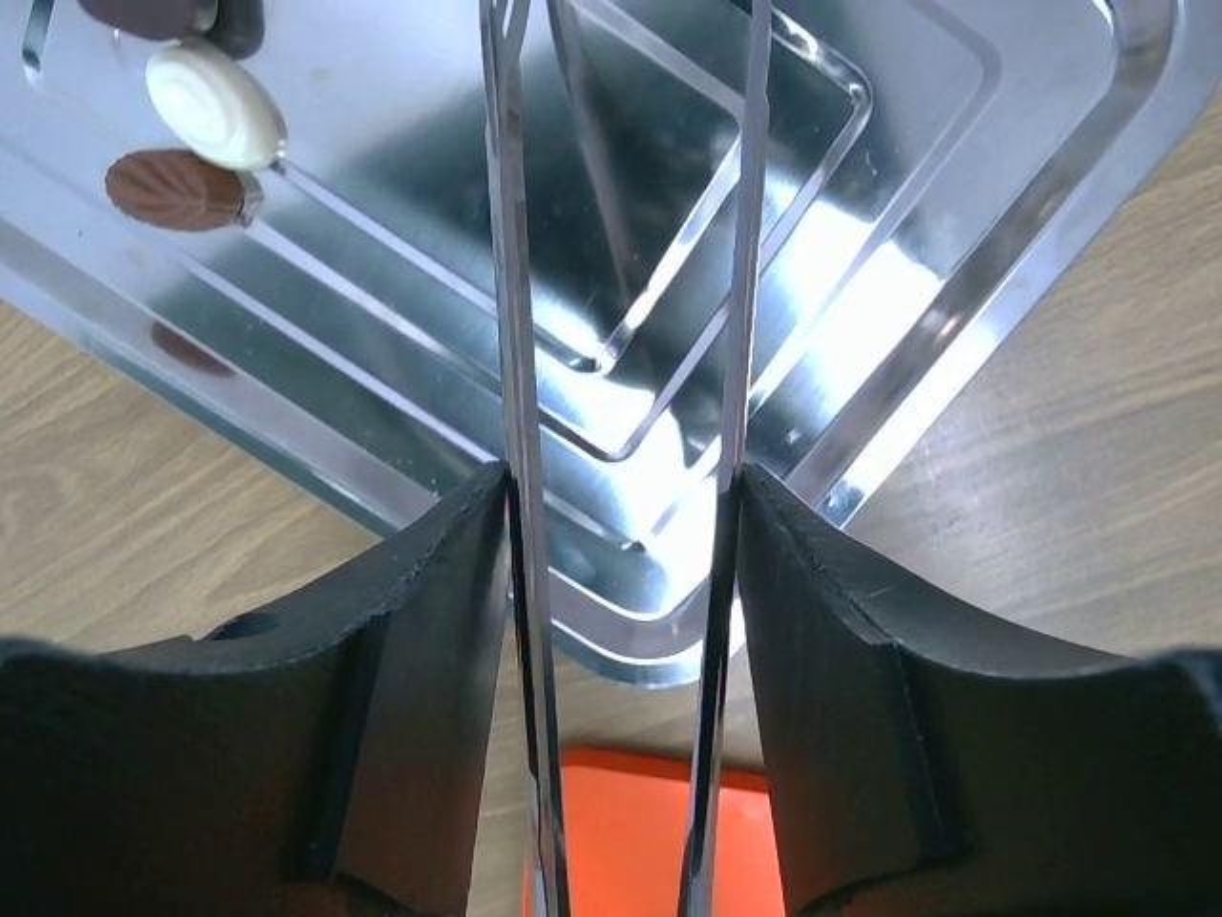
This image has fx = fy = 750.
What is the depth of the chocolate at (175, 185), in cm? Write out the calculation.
Physical span ~ 2.3 cm
Edges: (175, 149), (175, 230)
Span in pixels = 230 - 149 = 81 px
Depth = focal length * physical span / span in pixels = 750 * 2.3 / 81 = 21.3 cm
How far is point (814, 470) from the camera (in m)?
0.23
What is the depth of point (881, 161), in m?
0.20
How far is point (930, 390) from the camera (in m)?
0.21
